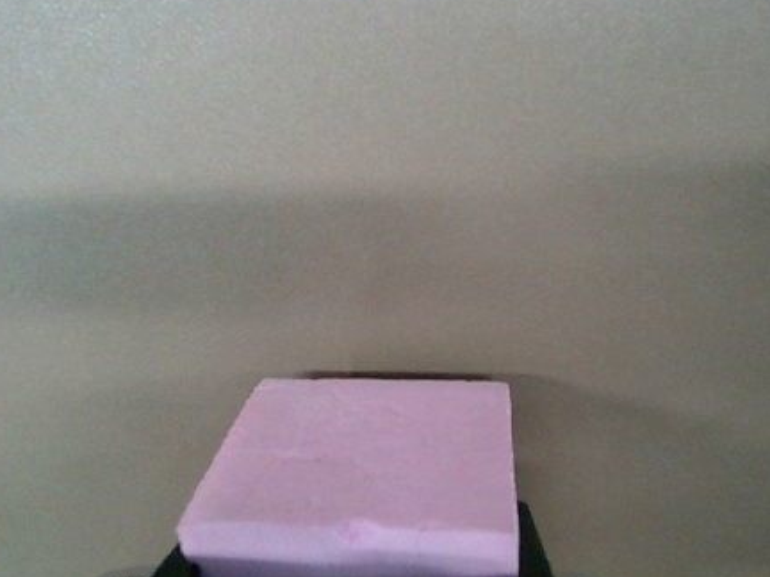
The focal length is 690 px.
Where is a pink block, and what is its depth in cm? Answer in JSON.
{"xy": [348, 526], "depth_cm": 11.8}
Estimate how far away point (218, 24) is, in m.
0.16
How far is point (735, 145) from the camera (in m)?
0.15
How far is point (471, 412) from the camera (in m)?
0.15
